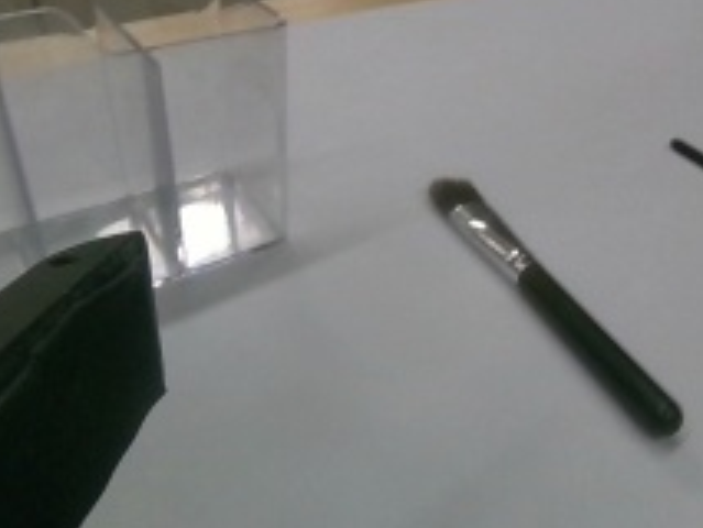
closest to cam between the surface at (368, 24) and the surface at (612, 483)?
the surface at (612, 483)
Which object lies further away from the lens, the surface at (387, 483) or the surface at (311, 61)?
the surface at (311, 61)
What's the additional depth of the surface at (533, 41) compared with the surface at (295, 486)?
~243 mm
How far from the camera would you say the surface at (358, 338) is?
~237 mm
